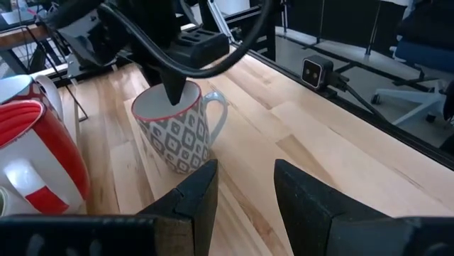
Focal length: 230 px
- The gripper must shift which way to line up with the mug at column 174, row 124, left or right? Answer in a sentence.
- The lateral correction needed for the mug at column 174, row 124 is to the left.
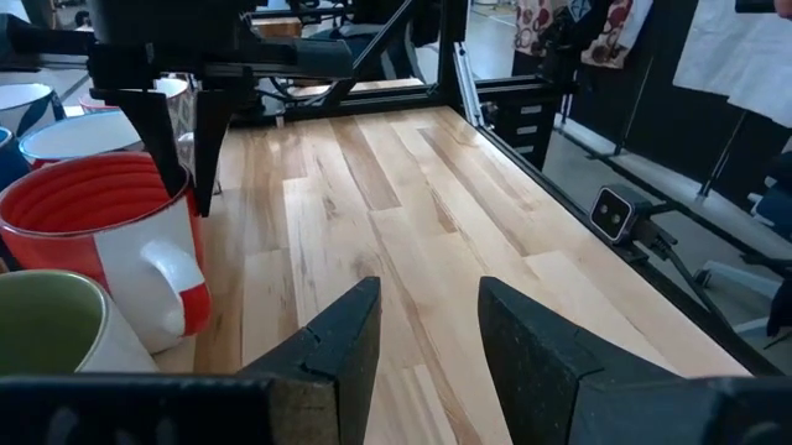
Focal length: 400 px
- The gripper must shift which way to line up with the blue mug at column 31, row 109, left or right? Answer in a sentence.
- The lateral correction needed for the blue mug at column 31, row 109 is to the left.
